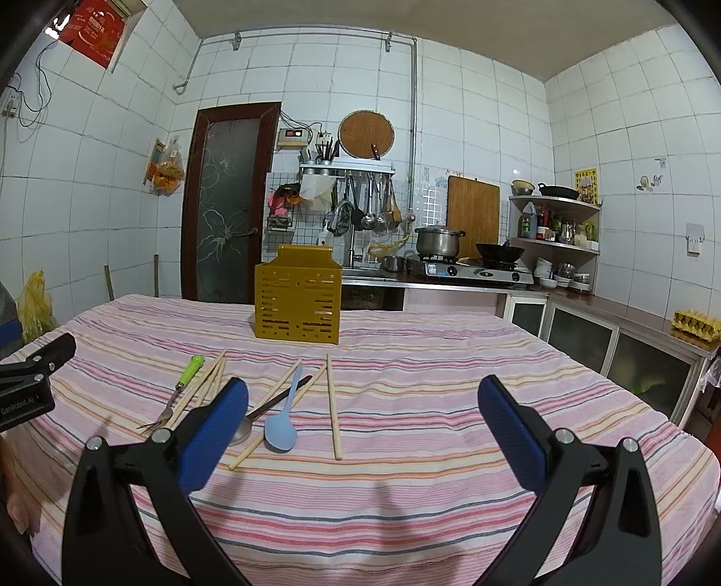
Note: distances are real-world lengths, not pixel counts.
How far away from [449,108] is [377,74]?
0.584 meters

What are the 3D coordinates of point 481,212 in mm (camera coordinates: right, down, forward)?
(854, -597, 1791)

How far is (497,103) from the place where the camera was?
1.656m

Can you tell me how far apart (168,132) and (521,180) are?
8.756ft

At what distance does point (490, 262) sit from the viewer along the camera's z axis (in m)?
1.521

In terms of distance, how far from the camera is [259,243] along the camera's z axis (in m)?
1.711

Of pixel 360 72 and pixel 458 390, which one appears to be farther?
pixel 360 72

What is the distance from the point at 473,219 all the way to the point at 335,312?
5.444 feet

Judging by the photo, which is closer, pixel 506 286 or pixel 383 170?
pixel 506 286

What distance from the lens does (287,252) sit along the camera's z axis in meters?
0.517

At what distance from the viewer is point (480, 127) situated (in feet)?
5.537

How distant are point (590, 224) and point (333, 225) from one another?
1.806 meters

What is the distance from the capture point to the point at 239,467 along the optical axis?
6.94 inches

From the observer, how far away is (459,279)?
1364mm

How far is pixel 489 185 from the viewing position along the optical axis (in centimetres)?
176.5

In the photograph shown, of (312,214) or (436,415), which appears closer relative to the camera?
(436,415)

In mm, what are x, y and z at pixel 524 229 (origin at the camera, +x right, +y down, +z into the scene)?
(1176, -481, 1723)
